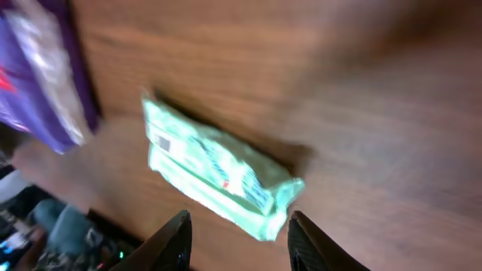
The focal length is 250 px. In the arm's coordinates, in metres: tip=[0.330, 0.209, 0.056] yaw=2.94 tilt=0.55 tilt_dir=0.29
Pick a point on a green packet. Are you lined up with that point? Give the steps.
Green packet: at (215, 173)
Going straight down, the gripper lands at: (295, 129)
Gap right in the image ≈ -0.041 m
Gap up in the image ≈ -0.035 m
Image right, in the arm's axes = (cos(yaw), sin(yaw)) = (cos(2.94), sin(2.94)) = (-0.980, 0.200)
Image up, in the arm's axes = (-sin(yaw), cos(yaw)) = (-0.200, -0.980)
Move = gap right × image right + gap up × image up = -0.041 × (-0.980, 0.200) + (-0.035) × (-0.200, -0.980) = (0.047, 0.026) m
Target = tip + move = (0.330, 0.209) + (0.047, 0.026) = (0.377, 0.235) m
Distance to move = √(0.047² + 0.026²) = 0.054 m
Lined up (within 0.02 m)? 0.054 ≥ 0.02, so no
